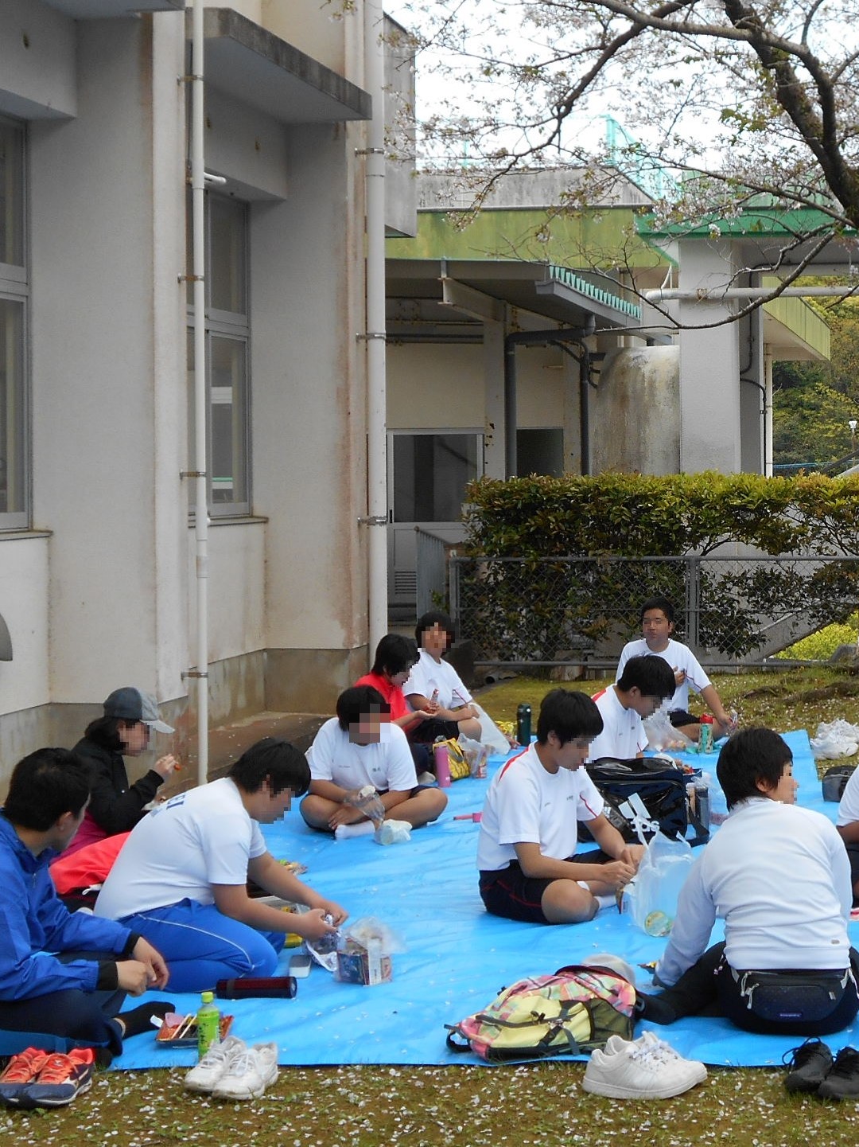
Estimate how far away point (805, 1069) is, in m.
4.918
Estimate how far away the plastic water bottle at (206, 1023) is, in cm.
514.8
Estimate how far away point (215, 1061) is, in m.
4.918
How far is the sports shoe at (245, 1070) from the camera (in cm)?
491.8
